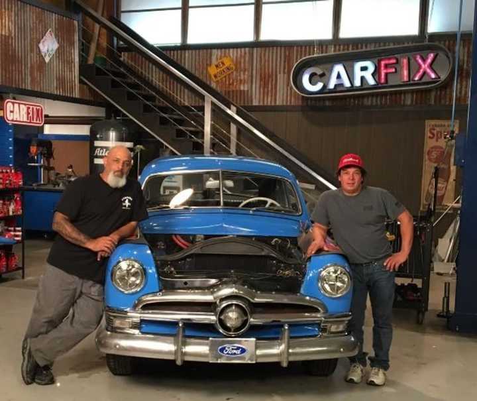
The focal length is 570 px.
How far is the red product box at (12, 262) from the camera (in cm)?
739.8
